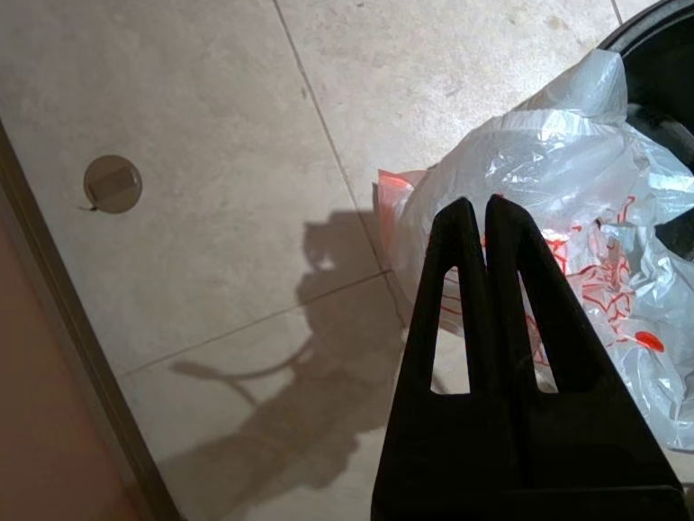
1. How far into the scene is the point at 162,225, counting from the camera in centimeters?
61.8
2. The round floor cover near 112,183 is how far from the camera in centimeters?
61.7
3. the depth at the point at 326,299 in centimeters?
61.1
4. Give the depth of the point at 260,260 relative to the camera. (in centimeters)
61.6
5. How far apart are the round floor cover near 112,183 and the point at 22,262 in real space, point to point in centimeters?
10.7
